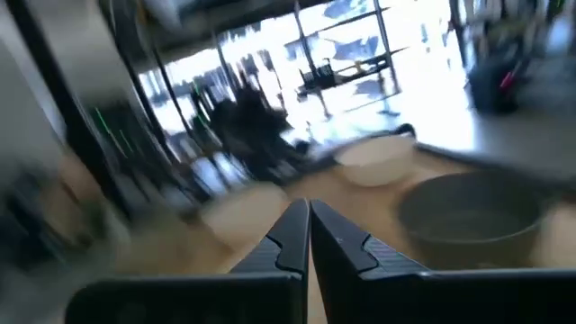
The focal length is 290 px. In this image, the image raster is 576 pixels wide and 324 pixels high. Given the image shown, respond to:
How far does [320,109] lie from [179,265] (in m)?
3.91

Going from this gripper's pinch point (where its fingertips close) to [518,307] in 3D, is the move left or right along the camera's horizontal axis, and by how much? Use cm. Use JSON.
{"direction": "right", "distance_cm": 1.9}

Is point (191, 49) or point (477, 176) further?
point (191, 49)

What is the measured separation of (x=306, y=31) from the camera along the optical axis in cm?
409.9

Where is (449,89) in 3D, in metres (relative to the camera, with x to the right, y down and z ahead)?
(2.261, -0.994, 4.047)

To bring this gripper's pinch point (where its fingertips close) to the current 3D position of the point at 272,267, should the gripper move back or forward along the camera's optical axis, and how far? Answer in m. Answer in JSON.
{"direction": "back", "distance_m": 0.050}

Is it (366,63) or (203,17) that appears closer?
(203,17)

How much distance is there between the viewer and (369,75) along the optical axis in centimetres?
425.5

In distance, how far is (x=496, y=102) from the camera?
3.29 meters

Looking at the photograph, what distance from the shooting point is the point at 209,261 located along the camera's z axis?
0.54 metres

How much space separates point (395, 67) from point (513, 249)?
4424mm

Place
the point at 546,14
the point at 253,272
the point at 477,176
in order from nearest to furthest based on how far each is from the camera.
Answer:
the point at 253,272, the point at 477,176, the point at 546,14

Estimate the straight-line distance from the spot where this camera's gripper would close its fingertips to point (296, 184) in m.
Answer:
0.67

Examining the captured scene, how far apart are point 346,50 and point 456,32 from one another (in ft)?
4.69

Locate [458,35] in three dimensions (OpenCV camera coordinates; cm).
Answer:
(225.2, -164.5, 380.9)

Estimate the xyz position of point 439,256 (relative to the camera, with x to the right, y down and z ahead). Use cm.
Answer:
(16.1, 10.0, 30.7)

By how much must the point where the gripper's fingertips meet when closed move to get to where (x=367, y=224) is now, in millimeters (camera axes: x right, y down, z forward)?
(121, 84, 366)

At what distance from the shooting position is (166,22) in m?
3.56

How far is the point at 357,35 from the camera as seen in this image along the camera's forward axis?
416.4 cm

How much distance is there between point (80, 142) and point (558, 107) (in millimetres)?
3792

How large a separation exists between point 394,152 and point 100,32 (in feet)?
7.70

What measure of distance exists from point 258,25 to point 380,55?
1771 millimetres

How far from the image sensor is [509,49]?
333.7cm

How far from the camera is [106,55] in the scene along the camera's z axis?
7.007 feet

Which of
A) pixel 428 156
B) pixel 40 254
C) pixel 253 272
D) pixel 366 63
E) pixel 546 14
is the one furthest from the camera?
pixel 366 63

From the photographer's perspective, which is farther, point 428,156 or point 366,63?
point 366,63

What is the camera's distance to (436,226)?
0.40 metres
